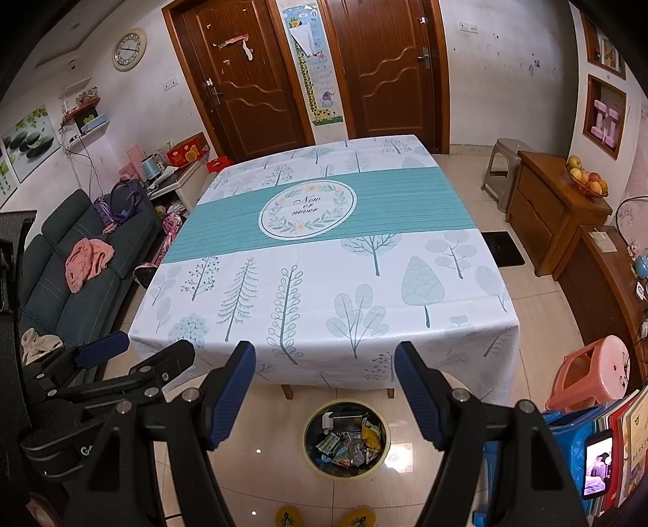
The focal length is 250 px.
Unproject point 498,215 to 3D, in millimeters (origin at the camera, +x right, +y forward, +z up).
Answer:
(1107, 1262, 406)

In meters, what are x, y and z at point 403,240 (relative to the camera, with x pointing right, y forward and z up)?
(0.123, 0.369, 0.060)

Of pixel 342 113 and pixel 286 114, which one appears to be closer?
pixel 342 113

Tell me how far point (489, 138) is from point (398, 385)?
2.42 m

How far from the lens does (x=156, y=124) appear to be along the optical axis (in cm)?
160.3

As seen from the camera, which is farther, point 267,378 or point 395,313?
point 267,378

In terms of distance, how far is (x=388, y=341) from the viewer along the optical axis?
0.28 metres

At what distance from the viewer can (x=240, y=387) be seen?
0.309 ft

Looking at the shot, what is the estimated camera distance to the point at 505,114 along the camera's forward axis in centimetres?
142.9

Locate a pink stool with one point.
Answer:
(595, 373)

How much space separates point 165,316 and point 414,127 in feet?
7.75

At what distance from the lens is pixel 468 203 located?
1.38m

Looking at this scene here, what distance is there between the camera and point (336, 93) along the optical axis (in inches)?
60.89

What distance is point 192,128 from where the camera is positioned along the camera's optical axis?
1.72m

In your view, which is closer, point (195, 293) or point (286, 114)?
point (195, 293)

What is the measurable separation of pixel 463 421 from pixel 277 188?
58.9 cm

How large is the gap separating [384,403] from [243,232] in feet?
2.40

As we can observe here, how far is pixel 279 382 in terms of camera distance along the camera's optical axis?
43.1cm
